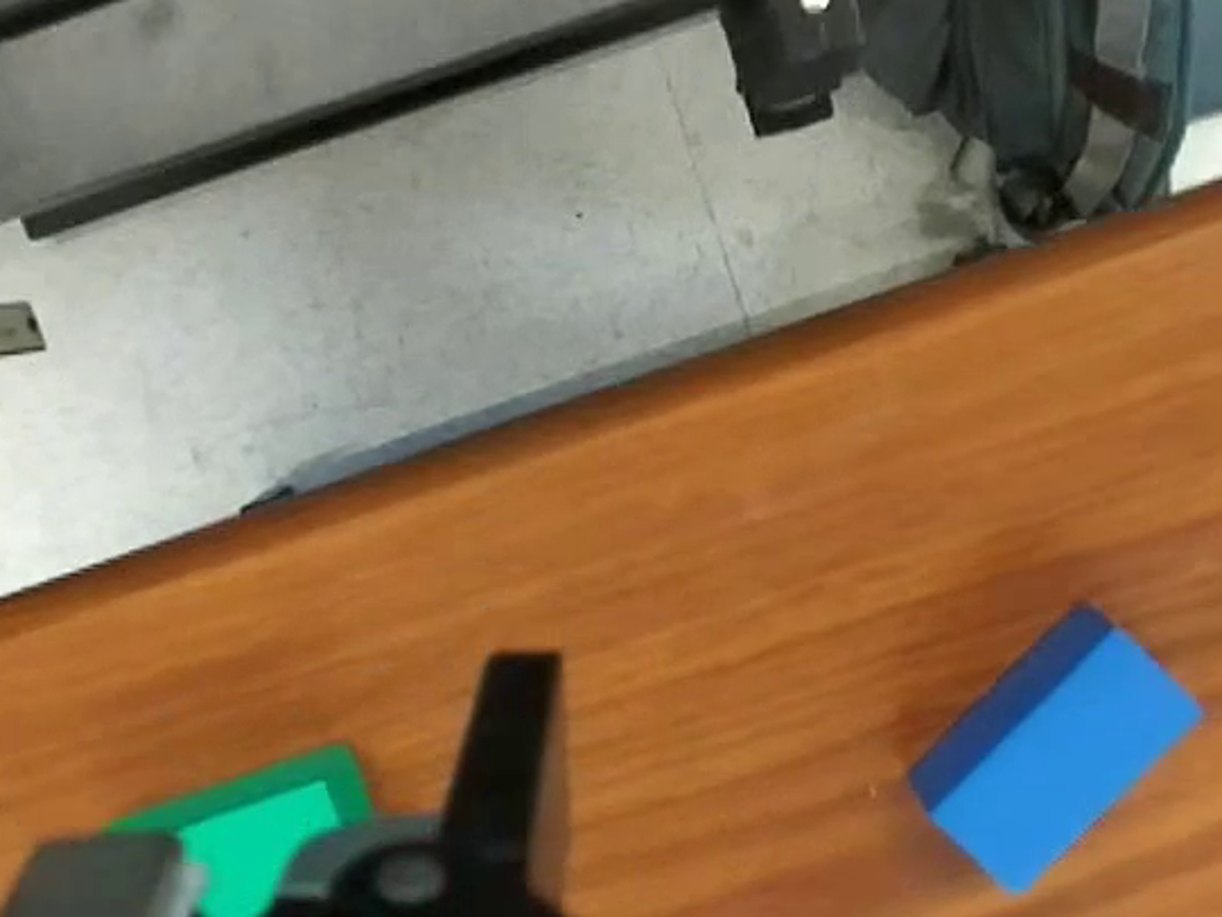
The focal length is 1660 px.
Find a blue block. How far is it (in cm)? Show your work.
Position in the image: (1055, 746)
Edges: (955, 843), (1147, 652)
Span in pixels = √((1147 - 955)² + (843 - 652)²) = 271 px
True span ≈ 6.0 cm
Distance = focal length × true span / span in pixels = 1660 × 6.0 / 271 = 36.8 cm
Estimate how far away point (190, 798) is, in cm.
38.1
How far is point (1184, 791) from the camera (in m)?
0.401
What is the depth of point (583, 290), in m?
1.080
